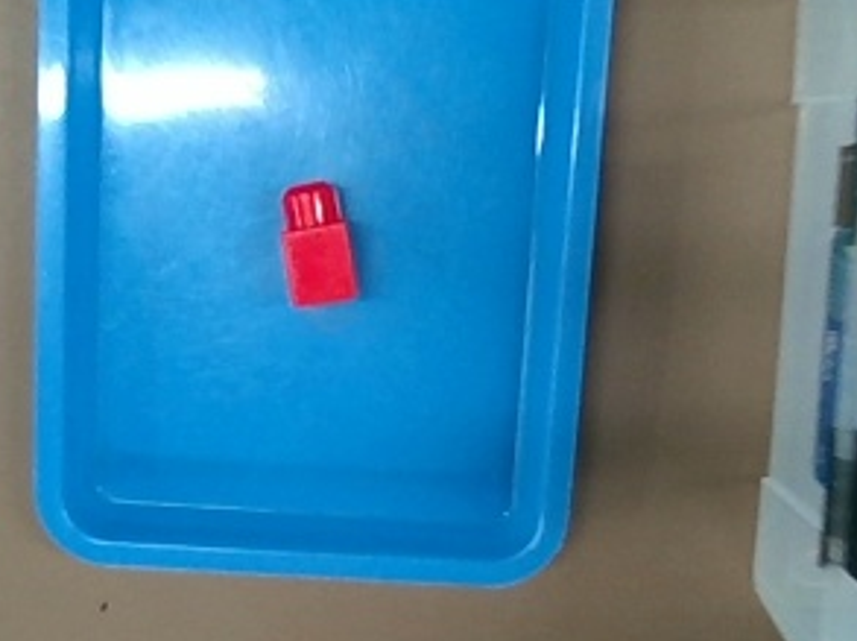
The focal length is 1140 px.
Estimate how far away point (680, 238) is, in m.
0.576
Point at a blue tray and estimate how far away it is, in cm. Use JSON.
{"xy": [253, 36], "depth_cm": 55.7}
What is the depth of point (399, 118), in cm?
56.4
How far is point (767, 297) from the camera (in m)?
0.580
